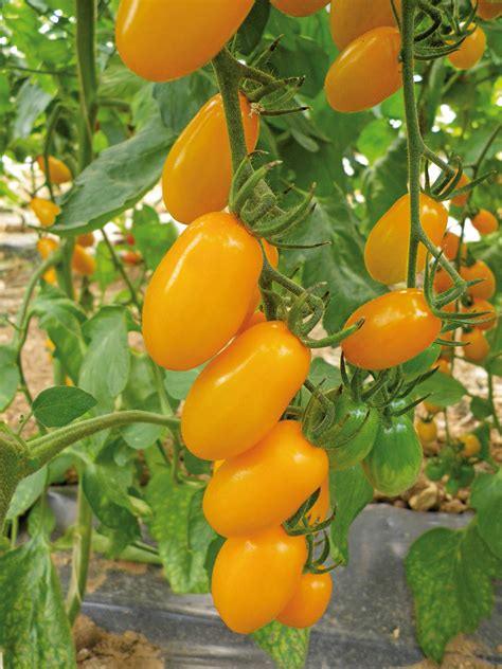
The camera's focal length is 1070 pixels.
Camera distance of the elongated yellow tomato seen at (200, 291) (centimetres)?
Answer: About 26.6cm
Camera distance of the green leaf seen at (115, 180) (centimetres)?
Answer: About 43.4cm
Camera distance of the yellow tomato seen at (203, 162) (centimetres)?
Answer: About 29.1cm
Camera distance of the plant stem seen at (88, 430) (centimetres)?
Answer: About 35.5cm
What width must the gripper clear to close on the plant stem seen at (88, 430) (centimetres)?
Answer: About 0.5cm
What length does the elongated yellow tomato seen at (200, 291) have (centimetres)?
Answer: About 4.1cm
